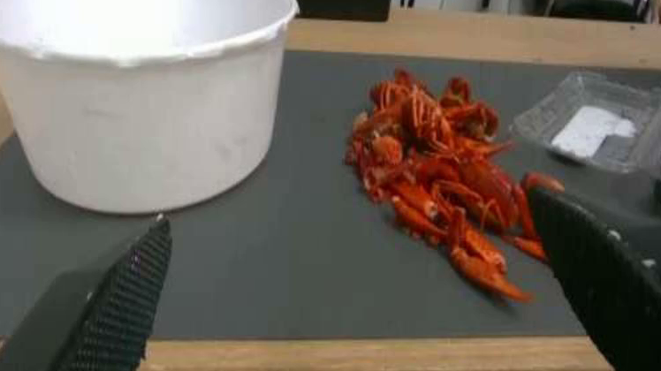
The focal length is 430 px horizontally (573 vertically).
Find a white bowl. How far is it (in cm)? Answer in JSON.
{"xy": [138, 69], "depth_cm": 23.3}
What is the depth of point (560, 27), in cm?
76.9
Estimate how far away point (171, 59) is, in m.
0.231
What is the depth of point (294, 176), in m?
0.334
